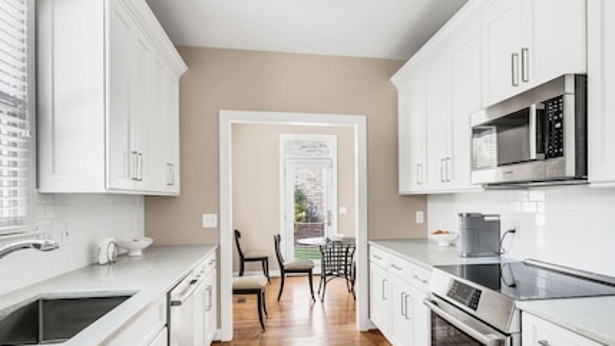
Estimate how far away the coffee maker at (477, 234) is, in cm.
285.5
